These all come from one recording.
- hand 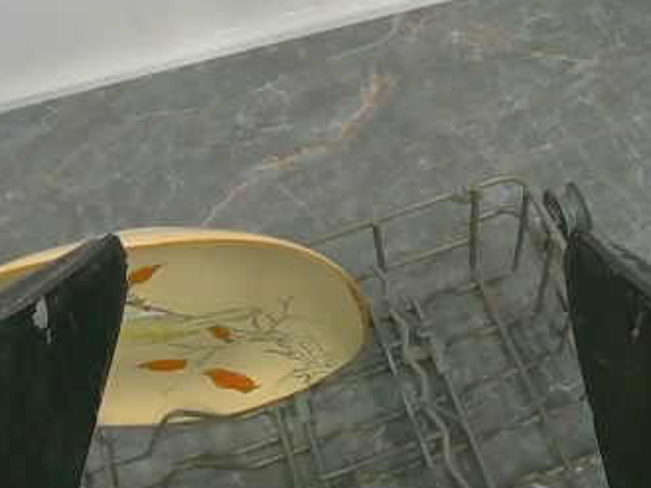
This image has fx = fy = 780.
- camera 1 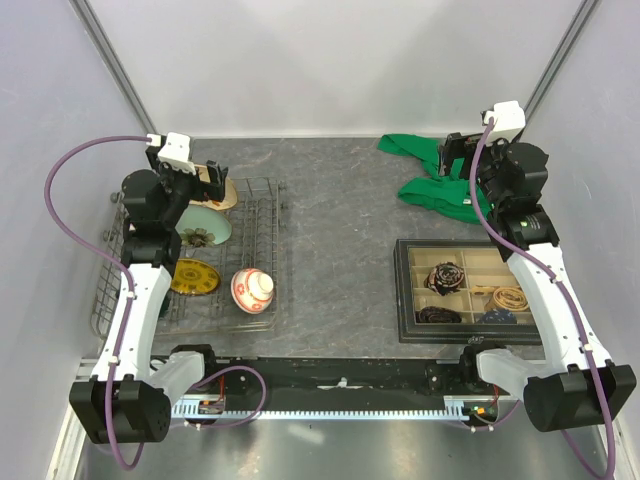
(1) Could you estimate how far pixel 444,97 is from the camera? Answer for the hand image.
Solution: Depth: 565 millimeters.
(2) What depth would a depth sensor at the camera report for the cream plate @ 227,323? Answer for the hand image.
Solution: About 402 millimeters.
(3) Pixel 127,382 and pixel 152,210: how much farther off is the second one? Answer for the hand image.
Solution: Close to 112 millimeters.
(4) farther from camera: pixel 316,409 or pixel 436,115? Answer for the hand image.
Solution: Pixel 436,115, I'd say.
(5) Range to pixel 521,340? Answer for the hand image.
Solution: Somewhere near 468 millimeters.
